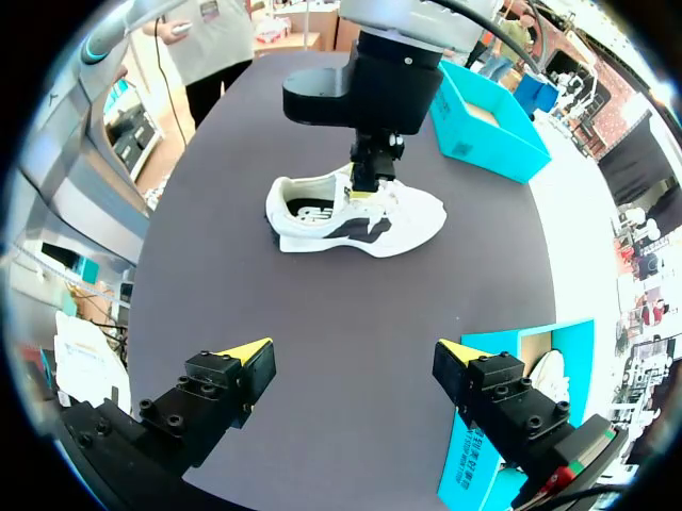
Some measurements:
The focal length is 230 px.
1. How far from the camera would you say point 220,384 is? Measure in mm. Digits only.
61
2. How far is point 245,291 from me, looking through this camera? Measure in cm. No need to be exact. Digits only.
33
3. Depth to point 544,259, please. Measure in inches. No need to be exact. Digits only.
17
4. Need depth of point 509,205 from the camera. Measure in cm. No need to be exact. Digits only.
46
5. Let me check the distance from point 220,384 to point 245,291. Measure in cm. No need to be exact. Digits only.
29
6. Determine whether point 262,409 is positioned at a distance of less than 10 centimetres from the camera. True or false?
False
